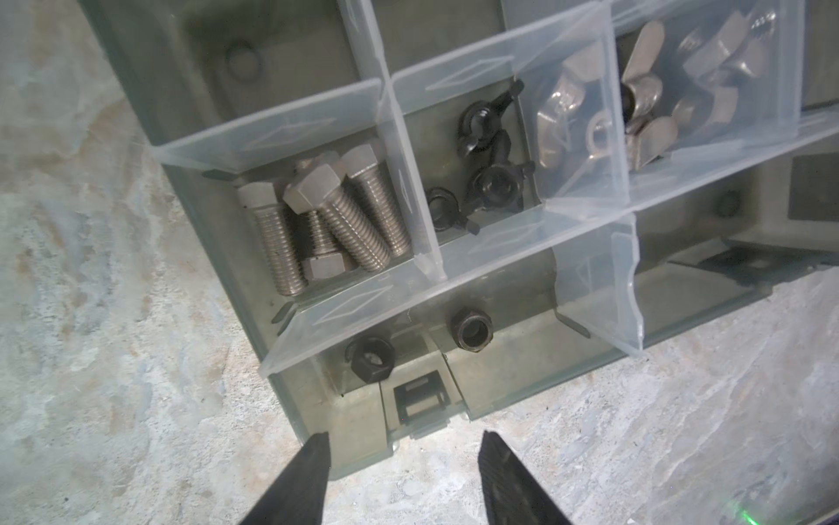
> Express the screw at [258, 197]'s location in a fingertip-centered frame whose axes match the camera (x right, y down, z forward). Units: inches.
(-2.3, -3.2, 1.0)
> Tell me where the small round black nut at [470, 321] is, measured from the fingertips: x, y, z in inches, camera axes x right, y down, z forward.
(1.4, -1.1, 2.7)
